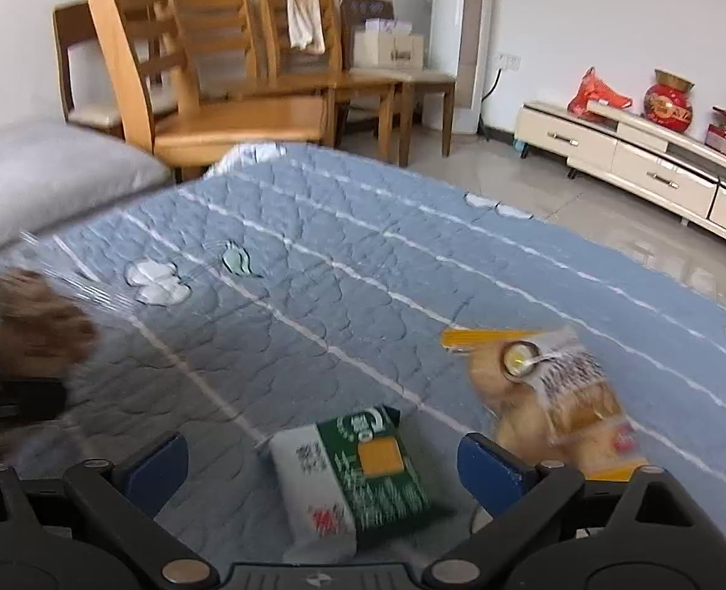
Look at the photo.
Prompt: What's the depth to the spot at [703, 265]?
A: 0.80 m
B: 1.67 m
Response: B

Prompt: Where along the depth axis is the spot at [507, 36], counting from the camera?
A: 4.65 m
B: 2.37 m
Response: B

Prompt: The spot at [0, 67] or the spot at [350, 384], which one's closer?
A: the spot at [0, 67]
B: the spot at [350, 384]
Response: B

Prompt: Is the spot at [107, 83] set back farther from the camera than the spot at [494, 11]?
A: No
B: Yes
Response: A

